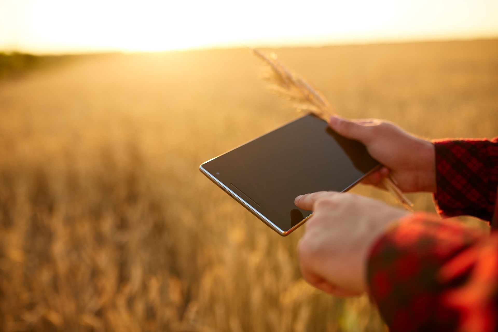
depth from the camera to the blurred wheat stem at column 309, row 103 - 38.8 cm
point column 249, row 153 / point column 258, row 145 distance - 2.1 cm
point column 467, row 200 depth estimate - 35.0 cm
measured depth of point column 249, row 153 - 35.2 cm
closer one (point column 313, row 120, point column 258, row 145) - point column 258, row 145
